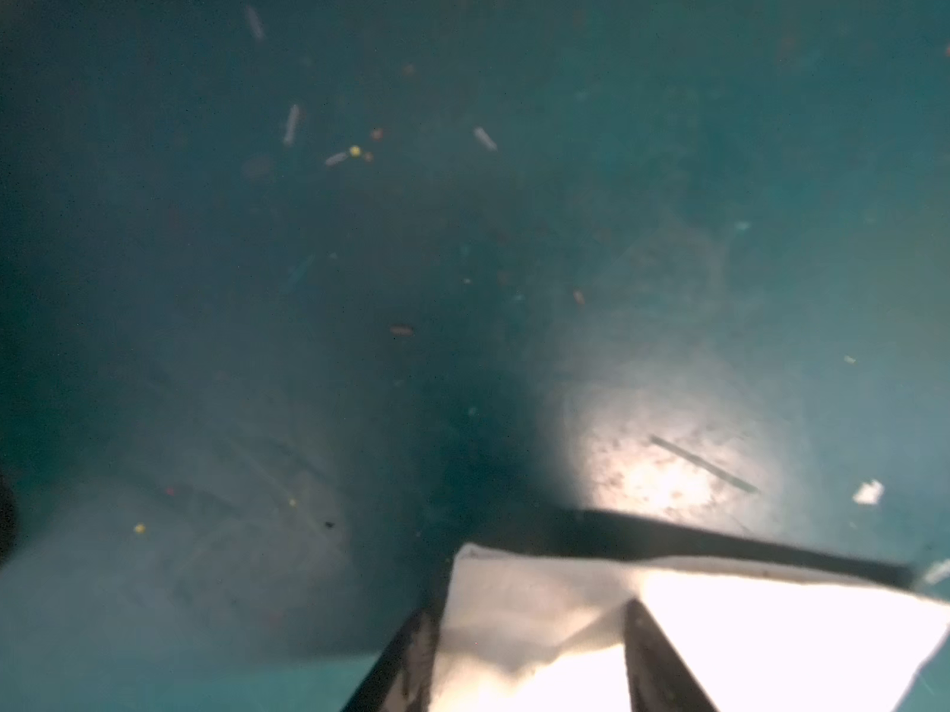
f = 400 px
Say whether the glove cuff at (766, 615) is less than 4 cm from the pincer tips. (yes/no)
No.
